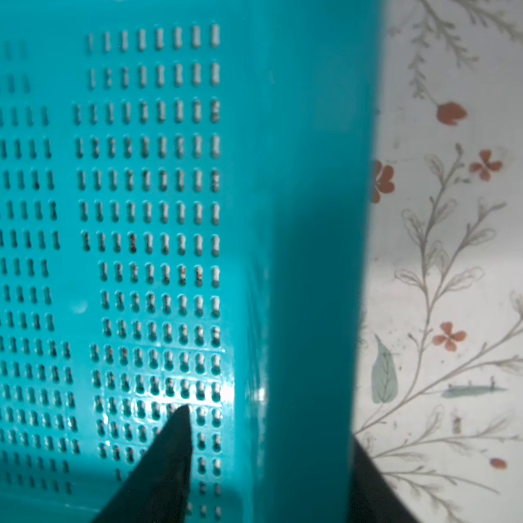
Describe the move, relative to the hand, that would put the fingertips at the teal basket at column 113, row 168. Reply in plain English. Travel 7.6 cm to the left, 5.9 cm up and 8.9 cm forward.
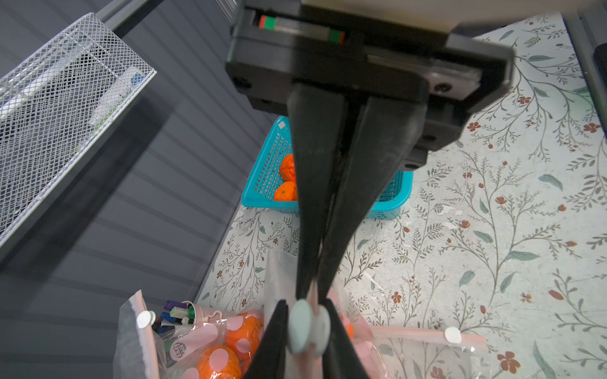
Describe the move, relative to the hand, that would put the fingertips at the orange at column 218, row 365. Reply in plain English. Travel 11.9 cm to the left, 25.1 cm down and 9.8 cm forward.
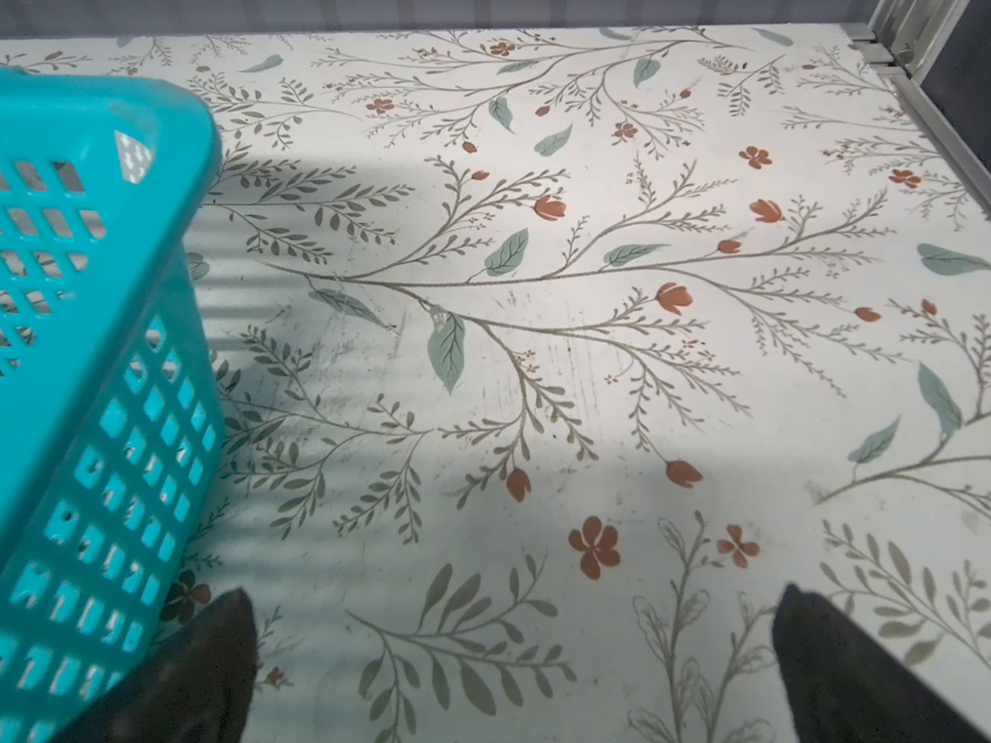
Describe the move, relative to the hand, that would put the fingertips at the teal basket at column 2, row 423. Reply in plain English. Travel 8.5 cm to the left, 3.5 cm up and 0.7 cm forward.
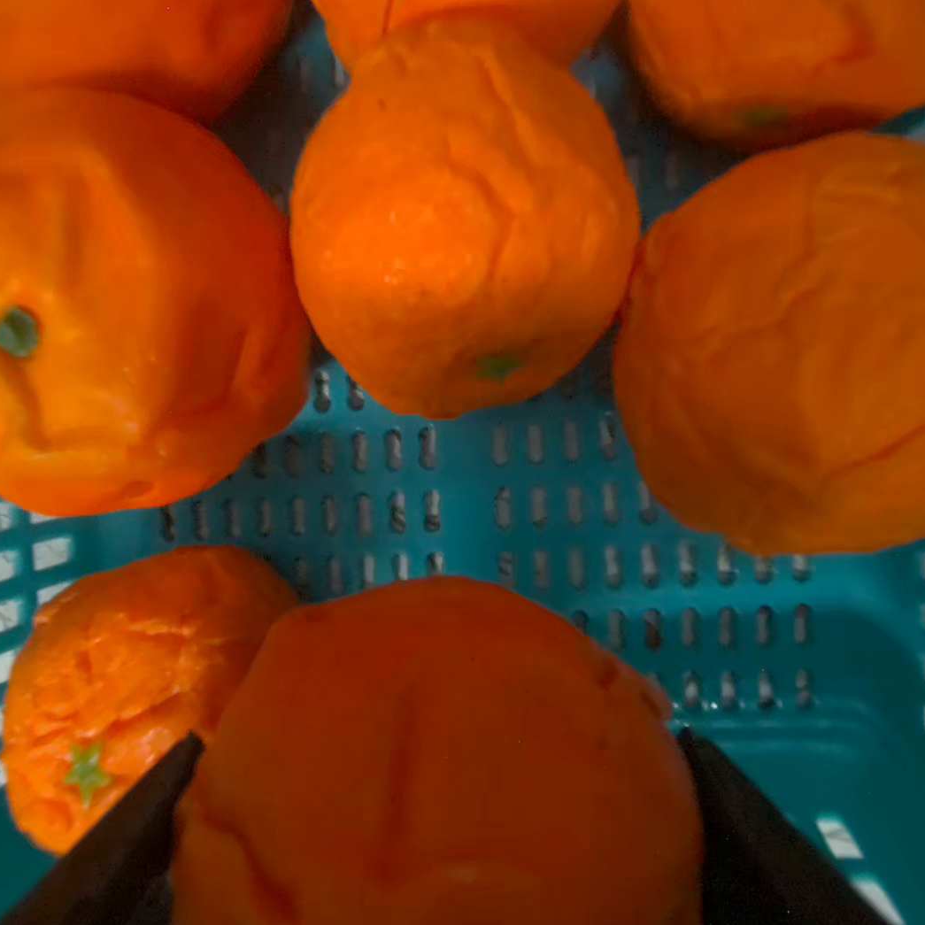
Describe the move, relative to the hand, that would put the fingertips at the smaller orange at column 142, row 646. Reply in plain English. Travel 6.1 cm to the left, 0.1 cm up and 2.5 cm forward.
